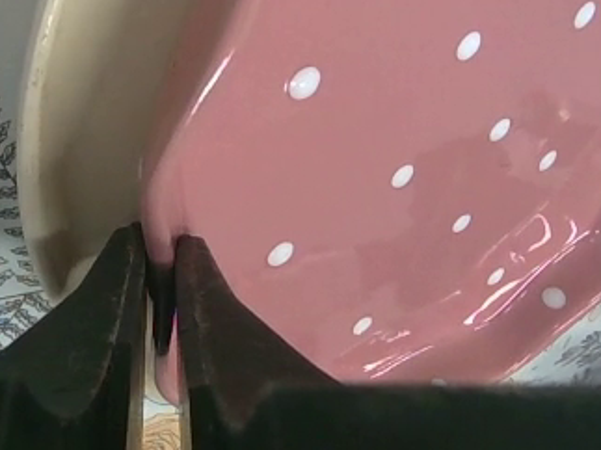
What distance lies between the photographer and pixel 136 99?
0.438 ft

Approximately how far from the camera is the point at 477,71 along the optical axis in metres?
0.171

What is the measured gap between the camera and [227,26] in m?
0.121

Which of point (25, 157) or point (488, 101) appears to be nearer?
point (25, 157)

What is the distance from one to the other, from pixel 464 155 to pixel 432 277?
0.042m

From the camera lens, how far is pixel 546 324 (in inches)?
9.47

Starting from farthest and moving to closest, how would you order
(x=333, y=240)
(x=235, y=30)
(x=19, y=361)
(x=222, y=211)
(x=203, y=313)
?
1. (x=333, y=240)
2. (x=222, y=211)
3. (x=235, y=30)
4. (x=203, y=313)
5. (x=19, y=361)

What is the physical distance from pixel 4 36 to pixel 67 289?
0.174 feet

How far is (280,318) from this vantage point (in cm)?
18.2

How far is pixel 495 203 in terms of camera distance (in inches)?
8.23

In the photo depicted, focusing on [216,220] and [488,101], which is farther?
[488,101]

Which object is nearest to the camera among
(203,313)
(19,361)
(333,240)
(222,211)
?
(19,361)

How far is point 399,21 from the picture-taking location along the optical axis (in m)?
0.147

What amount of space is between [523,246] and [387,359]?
5.2 centimetres

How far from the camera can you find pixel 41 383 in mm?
73

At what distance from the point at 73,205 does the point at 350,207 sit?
0.065 metres

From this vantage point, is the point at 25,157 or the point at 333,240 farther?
the point at 333,240

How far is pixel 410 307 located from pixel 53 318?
0.137 meters

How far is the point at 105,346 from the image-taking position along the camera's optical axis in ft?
0.284

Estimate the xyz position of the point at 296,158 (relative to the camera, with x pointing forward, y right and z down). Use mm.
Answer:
(152, -1, -14)

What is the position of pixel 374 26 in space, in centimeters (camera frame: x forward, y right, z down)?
(14.4, 1.4, -3.9)

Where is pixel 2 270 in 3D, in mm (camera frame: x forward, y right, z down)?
(147, -63, 10)

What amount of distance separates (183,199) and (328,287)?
2.32 inches
